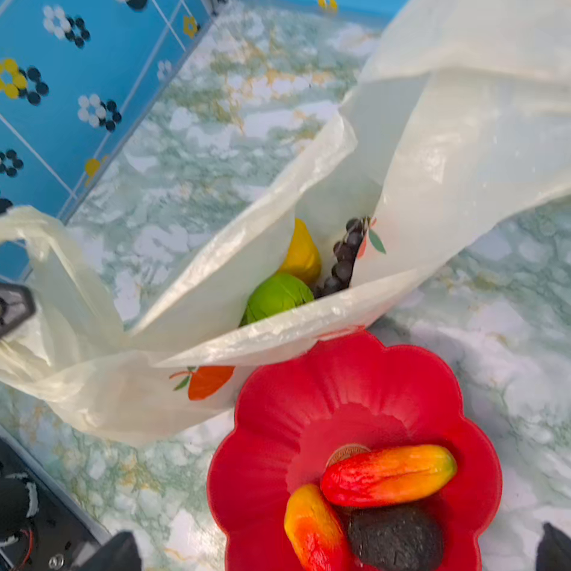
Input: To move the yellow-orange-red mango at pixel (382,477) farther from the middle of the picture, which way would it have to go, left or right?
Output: Right
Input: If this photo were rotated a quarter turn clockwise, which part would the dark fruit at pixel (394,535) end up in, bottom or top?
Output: Bottom
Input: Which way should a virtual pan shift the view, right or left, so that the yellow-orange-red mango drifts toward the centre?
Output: Right
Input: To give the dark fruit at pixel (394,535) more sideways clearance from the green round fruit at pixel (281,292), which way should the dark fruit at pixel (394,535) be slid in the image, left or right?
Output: Right
